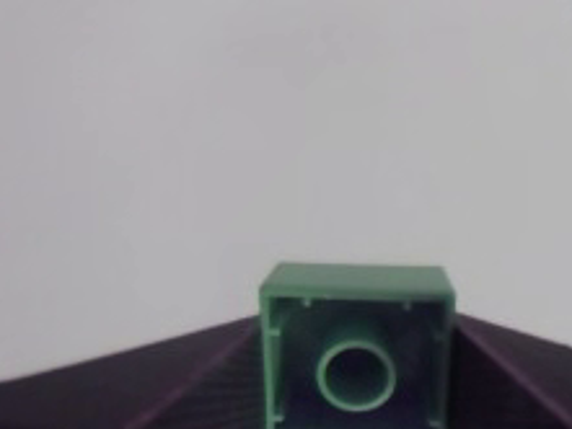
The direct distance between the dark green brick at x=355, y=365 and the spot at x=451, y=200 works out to 12.5cm.
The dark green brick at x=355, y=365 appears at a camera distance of 9.5cm.
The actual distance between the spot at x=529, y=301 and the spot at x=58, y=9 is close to 23.1cm.
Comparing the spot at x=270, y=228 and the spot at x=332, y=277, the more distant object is the spot at x=270, y=228.
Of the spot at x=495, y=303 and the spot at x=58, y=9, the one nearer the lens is the spot at x=495, y=303.
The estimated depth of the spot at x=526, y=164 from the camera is 20.3cm.
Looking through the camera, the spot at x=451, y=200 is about 20.7cm away.
